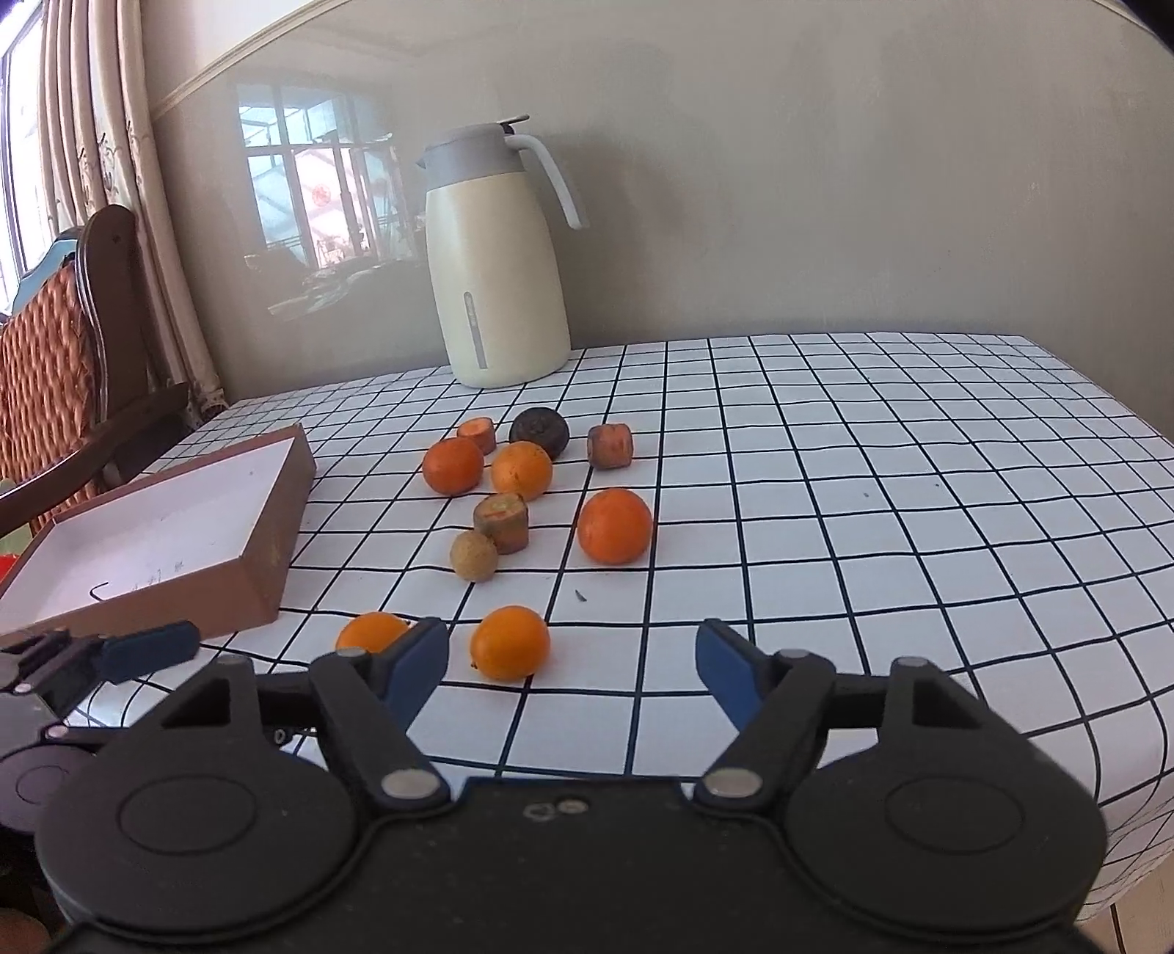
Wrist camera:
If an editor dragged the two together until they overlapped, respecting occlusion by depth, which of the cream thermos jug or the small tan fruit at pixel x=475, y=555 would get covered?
the cream thermos jug
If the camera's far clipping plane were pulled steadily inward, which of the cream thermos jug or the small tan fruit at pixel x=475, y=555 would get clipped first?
the cream thermos jug
